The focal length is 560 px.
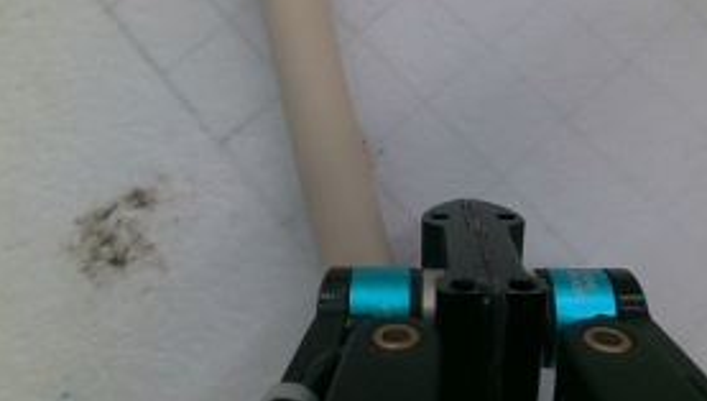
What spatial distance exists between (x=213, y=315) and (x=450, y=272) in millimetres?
60

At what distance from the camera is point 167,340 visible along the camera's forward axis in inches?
4.64

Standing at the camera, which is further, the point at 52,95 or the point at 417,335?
the point at 52,95

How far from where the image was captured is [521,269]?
7.7cm

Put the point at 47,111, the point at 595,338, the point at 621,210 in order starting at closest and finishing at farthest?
the point at 595,338 < the point at 621,210 < the point at 47,111

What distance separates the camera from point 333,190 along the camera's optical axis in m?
0.113

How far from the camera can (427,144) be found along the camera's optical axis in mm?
120

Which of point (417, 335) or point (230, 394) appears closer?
point (417, 335)

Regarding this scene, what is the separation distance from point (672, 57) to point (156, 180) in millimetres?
118

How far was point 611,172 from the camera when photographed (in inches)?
4.40

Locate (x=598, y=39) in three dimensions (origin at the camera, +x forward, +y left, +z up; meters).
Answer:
(0.121, -0.055, 0.036)

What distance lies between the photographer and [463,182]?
0.382 feet

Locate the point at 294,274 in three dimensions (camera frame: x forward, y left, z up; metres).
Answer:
(0.117, 0.012, -0.016)

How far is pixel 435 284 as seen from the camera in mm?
77

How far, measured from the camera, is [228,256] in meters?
0.121

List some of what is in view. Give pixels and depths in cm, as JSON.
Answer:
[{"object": "pale handle", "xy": [312, 80], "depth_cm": 12.4}]

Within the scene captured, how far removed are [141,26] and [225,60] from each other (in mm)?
24

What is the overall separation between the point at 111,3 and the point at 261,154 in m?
0.057
